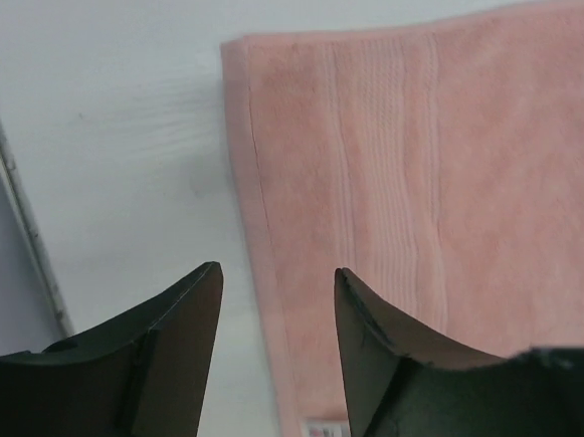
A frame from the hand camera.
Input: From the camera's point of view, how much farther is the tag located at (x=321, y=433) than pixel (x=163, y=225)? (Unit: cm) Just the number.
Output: 5.7
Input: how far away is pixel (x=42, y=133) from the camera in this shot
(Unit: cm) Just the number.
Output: 21.8
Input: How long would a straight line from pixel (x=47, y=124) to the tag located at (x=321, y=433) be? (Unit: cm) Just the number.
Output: 28.1
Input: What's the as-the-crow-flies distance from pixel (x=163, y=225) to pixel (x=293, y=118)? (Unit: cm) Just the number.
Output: 10.2
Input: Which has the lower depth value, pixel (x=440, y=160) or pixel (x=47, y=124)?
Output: pixel (x=47, y=124)
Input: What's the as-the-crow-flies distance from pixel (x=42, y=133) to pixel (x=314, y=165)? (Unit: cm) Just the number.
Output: 15.6
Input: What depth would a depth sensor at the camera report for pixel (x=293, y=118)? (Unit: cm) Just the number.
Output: 24.0
